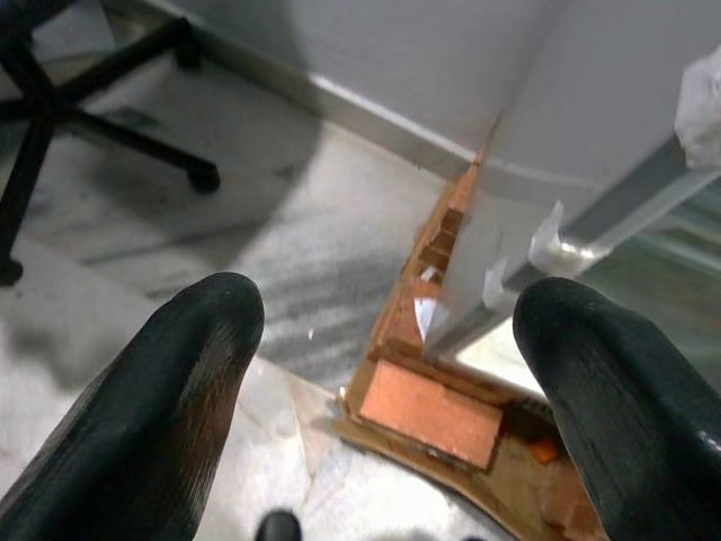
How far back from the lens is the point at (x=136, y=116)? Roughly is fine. approx. 86 cm
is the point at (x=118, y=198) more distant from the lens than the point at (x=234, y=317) yes
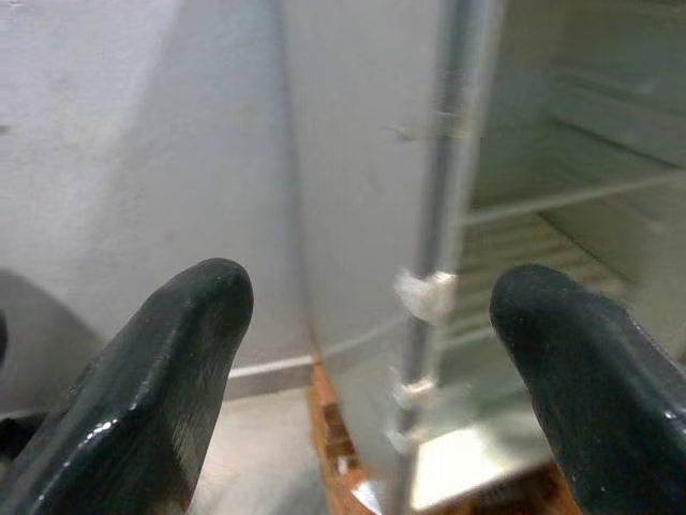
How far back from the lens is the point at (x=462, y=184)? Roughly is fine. approx. 28 cm
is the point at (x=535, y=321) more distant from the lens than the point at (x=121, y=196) no
